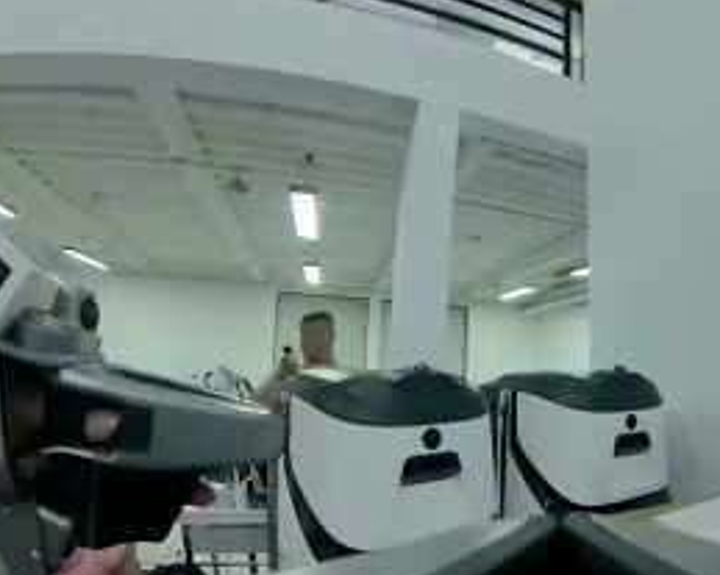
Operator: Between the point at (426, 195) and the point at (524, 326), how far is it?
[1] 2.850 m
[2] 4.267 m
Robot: 2
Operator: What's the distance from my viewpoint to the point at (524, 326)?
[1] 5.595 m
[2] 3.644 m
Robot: 1
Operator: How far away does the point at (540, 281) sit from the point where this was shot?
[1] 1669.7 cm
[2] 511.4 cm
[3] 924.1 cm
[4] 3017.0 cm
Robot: 2
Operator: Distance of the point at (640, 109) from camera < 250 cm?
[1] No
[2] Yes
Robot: 2
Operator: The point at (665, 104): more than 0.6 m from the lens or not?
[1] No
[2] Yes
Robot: 2
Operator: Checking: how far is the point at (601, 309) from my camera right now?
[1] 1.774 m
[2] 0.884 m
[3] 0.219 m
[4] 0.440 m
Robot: 1
